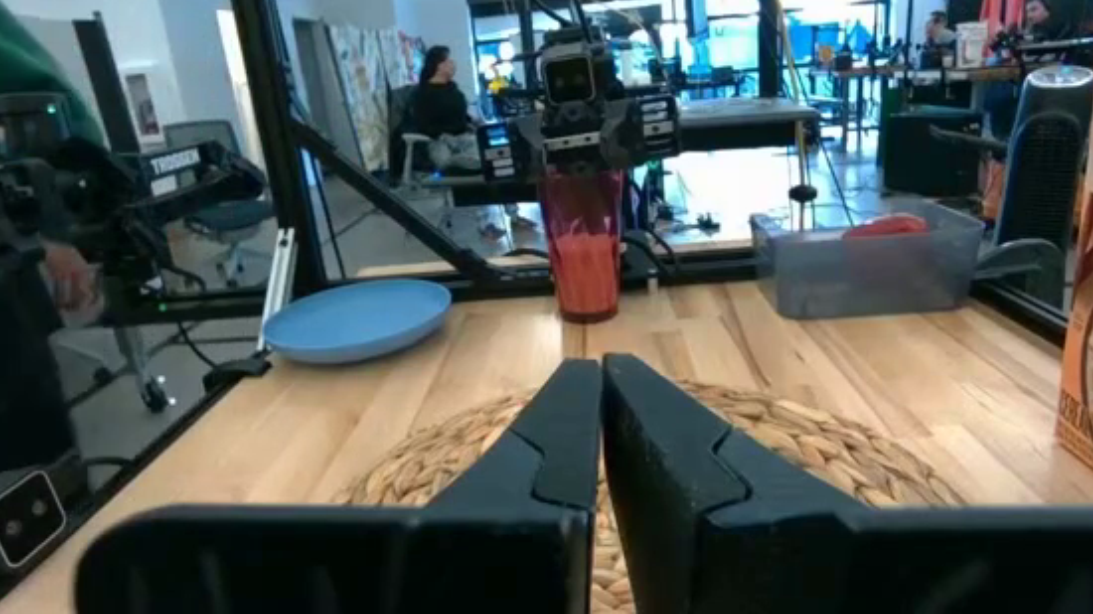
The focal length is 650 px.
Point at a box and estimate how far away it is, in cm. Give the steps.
Pixel: (873, 275)
Edges: (775, 265), (977, 252)
Apparent span = √((977 − 775)² + (265 − 252)²) = 202 px
True span ≈ 17.7 cm
Distance from the camera = focal length × true span ÷ apparent span = 650 × 17.7 ÷ 202 = 57.0 cm
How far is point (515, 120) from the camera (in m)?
0.579
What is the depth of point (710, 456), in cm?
6.9
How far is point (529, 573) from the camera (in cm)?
3.6
